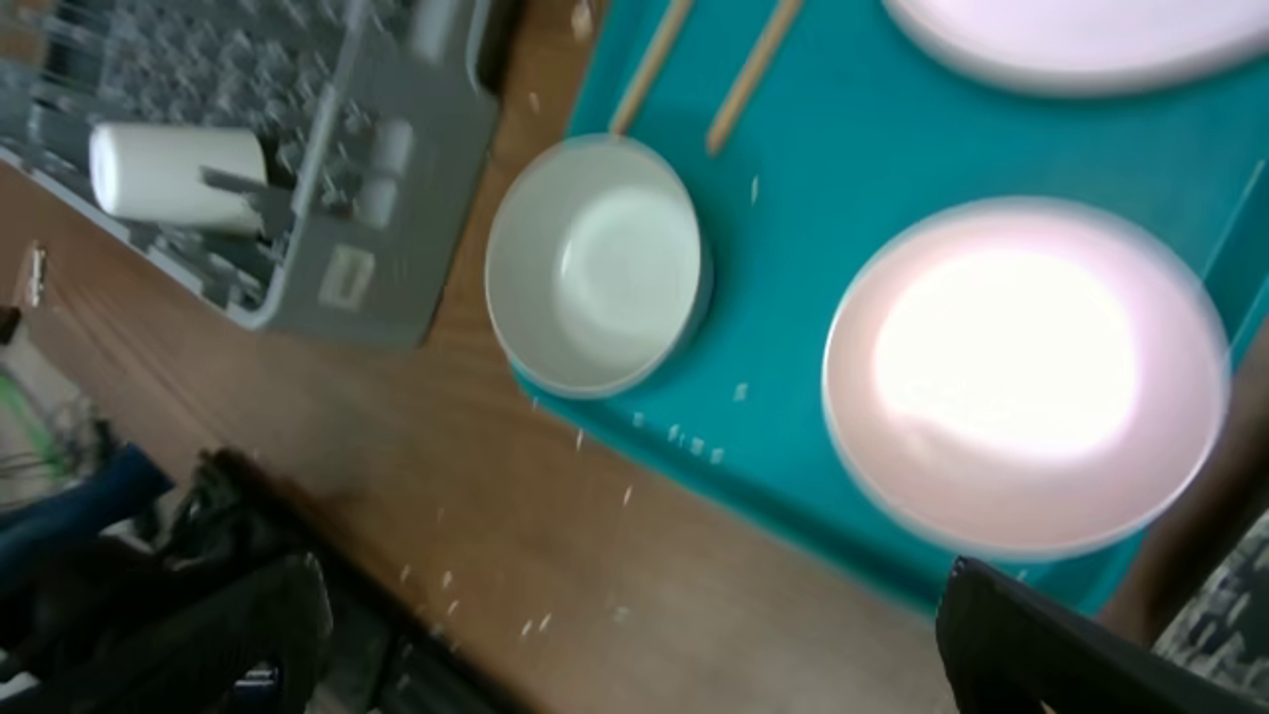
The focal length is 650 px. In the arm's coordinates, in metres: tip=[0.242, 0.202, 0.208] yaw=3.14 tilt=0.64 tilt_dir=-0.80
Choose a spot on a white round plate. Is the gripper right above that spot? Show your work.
White round plate: at (1028, 373)
Where the gripper would land: (837, 453)
Gap right in the image: about 0.065 m
Gap up in the image: about 0.031 m
Image right, in the arm's axes = (cos(yaw), sin(yaw)) = (cos(3.14), sin(3.14)) = (-1.000, 0.002)
Image up, in the arm's axes = (-sin(yaw), cos(yaw)) = (-0.002, -1.000)
Move = gap right * image right + gap up * image up = 0.065 * (-1.000, 0.002) + 0.031 * (-0.002, -1.000) = (-0.065, -0.031) m
New position = tip + move = (0.242, 0.202) + (-0.065, -0.031) = (0.177, 0.171) m
Length of the move = sqrt((-0.065)^2 + (-0.031)^2) = 0.072 m
Lined up (within 0.02 m)? 0.072 >= 0.02, so no
